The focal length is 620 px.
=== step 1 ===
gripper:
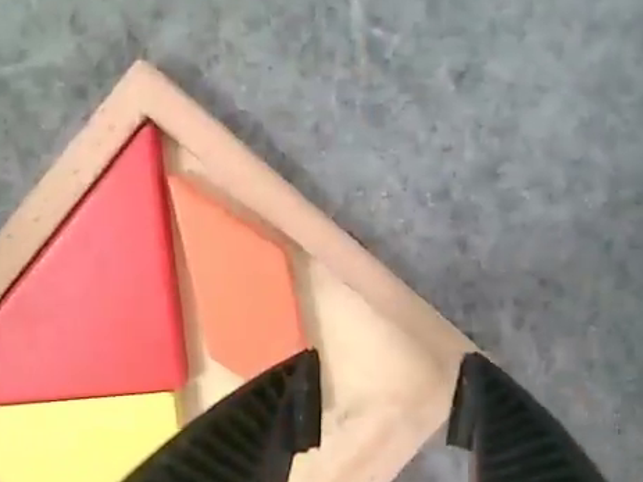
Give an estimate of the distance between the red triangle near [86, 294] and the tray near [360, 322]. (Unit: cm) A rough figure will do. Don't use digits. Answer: seven centimetres
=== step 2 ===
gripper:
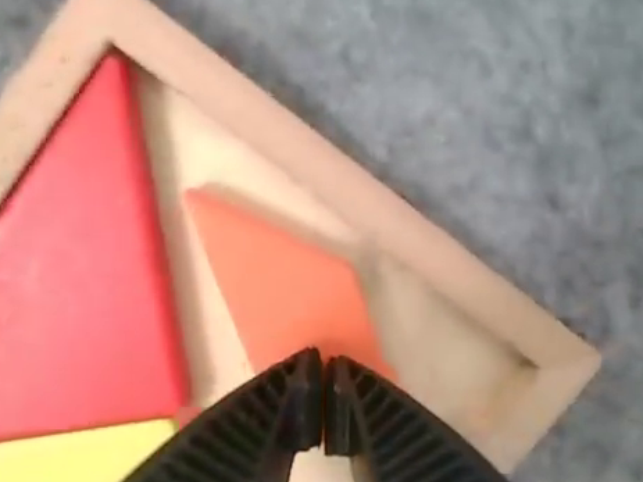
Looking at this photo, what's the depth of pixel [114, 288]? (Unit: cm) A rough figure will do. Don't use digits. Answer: twelve centimetres
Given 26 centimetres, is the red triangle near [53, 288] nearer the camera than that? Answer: yep
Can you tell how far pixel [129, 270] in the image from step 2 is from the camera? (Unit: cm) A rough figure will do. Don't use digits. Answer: twelve centimetres
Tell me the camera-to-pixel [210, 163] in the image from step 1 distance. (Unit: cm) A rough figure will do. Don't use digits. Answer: seventeen centimetres
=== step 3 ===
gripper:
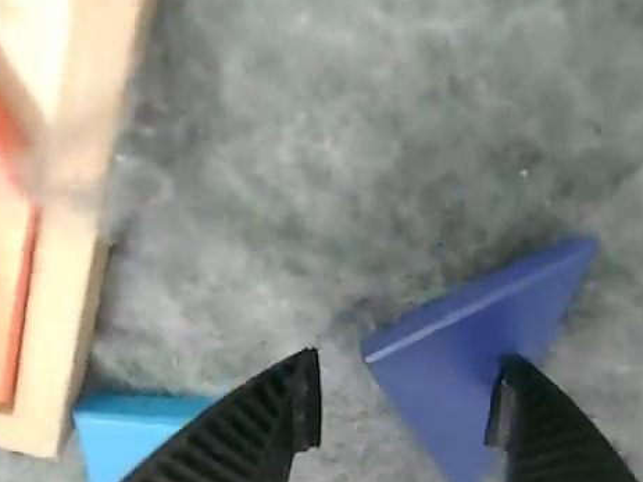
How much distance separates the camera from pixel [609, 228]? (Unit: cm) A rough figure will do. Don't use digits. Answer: eleven centimetres
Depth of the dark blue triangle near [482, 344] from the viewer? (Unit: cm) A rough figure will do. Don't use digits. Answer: twelve centimetres
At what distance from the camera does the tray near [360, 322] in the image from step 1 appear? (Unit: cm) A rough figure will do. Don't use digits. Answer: eighteen centimetres
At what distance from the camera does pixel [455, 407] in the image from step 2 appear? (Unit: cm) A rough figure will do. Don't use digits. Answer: thirteen centimetres
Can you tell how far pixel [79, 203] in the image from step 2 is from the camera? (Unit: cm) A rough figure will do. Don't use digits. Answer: twelve centimetres
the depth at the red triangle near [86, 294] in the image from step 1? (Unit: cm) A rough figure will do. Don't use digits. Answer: seventeen centimetres
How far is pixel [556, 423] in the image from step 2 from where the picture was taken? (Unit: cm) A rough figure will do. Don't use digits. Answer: thirteen centimetres
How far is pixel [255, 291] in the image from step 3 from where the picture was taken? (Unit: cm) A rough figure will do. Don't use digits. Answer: thirteen centimetres
